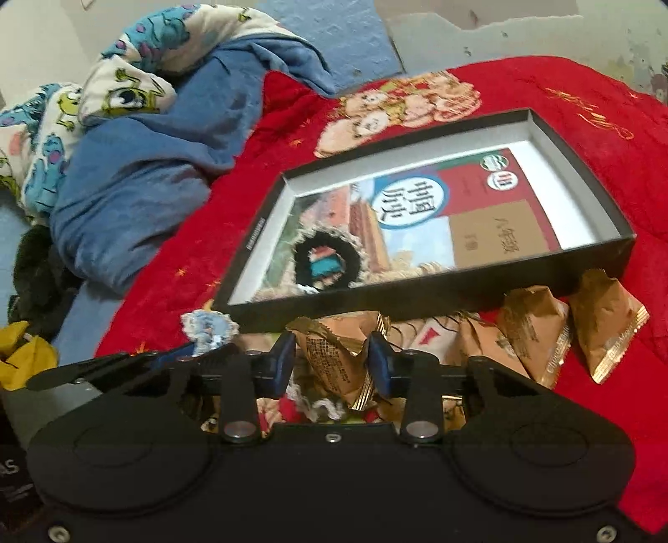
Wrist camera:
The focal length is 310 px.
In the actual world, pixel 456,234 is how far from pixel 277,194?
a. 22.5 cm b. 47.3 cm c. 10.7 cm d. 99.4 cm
a
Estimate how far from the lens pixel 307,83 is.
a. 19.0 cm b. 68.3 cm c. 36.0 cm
b
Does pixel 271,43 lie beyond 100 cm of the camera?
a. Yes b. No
b
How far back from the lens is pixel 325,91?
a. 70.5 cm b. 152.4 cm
a
